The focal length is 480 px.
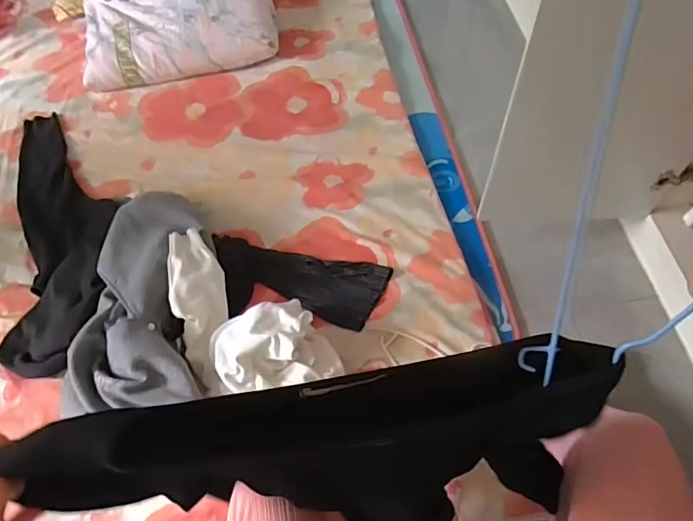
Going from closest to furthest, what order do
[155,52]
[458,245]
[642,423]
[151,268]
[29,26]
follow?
[642,423] → [151,268] → [458,245] → [155,52] → [29,26]

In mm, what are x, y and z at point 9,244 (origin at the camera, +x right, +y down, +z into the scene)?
(-890, -38, 1308)

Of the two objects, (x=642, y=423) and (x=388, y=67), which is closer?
(x=642, y=423)

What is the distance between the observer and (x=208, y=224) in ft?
4.203

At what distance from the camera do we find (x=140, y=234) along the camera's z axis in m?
1.117

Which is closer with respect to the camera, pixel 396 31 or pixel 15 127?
pixel 15 127

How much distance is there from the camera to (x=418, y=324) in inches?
41.42

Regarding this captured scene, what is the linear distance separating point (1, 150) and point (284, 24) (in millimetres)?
1010

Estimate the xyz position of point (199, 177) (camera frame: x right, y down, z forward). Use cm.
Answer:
(-41.6, -23.3, 140.3)

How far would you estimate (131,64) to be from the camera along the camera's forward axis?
5.183 ft

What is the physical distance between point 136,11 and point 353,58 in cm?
72.4

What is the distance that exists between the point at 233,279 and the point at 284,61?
2.730ft

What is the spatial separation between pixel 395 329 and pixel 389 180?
0.441 meters

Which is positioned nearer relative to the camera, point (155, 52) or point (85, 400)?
point (85, 400)

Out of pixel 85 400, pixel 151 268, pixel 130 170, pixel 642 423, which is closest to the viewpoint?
pixel 642 423

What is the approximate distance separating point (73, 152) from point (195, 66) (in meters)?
0.459

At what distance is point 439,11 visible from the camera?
214.4cm

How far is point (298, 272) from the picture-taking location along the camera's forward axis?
3.858 feet

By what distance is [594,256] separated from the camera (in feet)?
4.063

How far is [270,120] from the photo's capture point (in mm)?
1485

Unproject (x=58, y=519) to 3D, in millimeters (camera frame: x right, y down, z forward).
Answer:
(-563, 509, 921)

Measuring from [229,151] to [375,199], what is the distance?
478mm

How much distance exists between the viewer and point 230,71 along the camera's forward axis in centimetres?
161.8
